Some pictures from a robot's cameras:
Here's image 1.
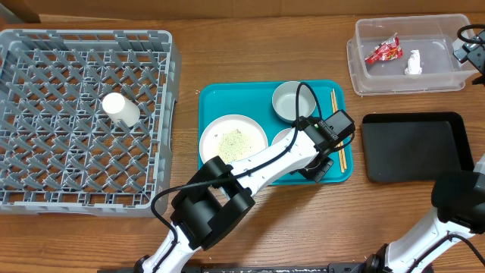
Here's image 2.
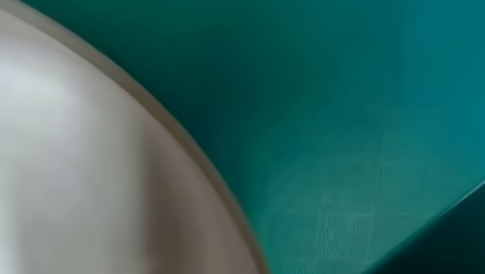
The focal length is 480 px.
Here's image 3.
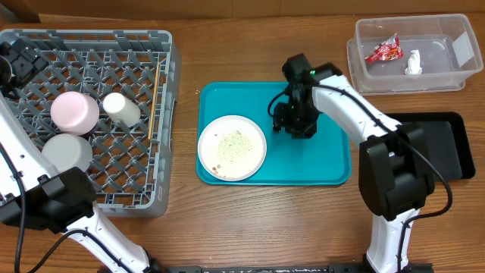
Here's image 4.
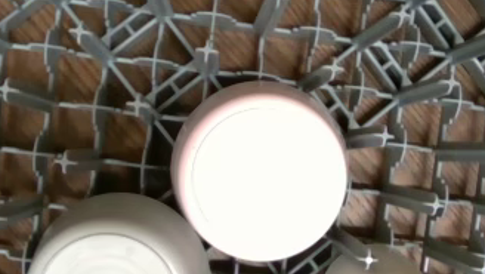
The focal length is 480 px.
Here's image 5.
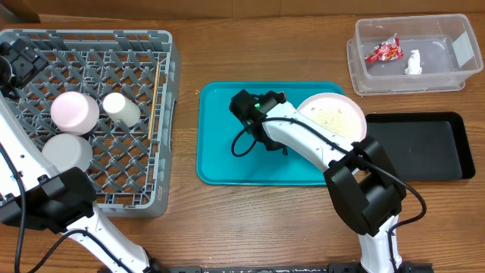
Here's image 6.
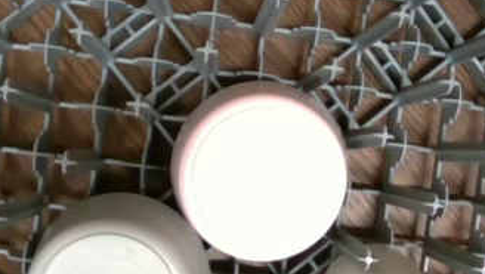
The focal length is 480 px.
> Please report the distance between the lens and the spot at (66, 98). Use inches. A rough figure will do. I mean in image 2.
4
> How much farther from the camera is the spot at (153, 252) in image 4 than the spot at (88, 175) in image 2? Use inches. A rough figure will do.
7
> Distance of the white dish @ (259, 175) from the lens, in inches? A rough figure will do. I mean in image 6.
11
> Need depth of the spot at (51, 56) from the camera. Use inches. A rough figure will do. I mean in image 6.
14
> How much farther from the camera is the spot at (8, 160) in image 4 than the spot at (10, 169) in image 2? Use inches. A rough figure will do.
10
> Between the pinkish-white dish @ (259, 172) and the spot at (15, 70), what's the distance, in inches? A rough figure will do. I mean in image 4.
8
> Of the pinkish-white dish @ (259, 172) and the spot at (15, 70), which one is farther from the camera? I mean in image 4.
spot at (15, 70)
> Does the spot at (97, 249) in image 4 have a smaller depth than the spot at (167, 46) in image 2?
No
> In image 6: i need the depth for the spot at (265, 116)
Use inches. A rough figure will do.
11
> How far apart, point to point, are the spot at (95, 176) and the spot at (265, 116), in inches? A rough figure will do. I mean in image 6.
6
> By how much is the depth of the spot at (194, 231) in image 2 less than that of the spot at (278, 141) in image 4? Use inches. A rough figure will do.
7
